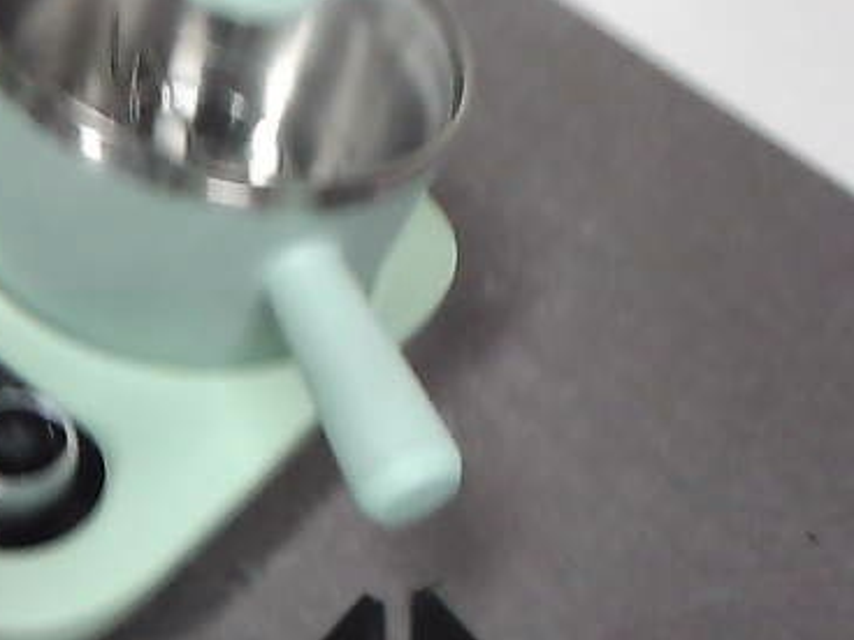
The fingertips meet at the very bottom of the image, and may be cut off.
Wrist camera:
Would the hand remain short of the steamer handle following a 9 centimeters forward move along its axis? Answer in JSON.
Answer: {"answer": true}
